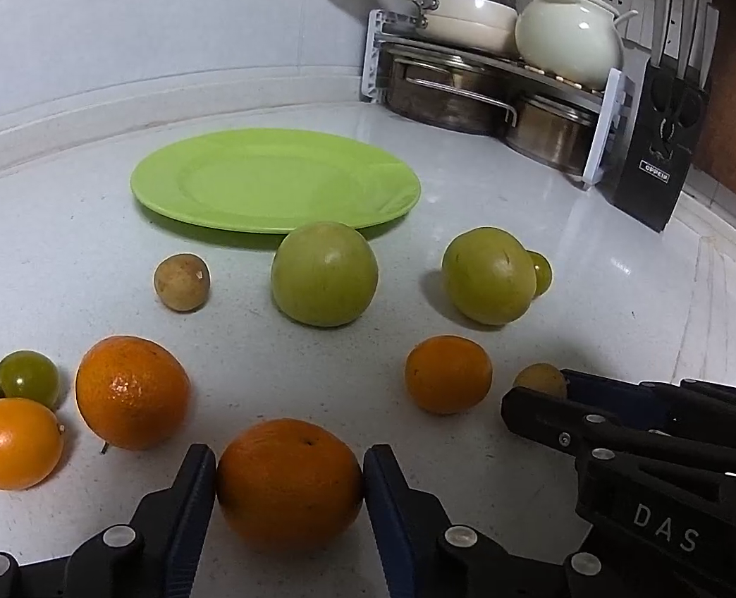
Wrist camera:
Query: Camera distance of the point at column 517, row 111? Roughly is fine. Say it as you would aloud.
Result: Fifty-eight centimetres.
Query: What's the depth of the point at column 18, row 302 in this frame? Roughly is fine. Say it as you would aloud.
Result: Eighteen centimetres.
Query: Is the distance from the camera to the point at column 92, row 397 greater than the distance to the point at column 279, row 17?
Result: No.
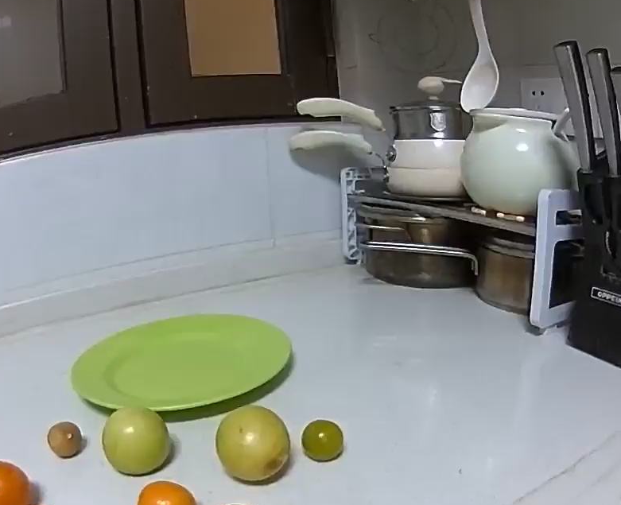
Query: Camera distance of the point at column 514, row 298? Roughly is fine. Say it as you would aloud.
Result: Sixty-two centimetres.
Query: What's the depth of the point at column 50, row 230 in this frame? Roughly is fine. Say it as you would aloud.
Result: Sixty-three centimetres.
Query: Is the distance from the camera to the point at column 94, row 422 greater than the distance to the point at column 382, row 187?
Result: No.
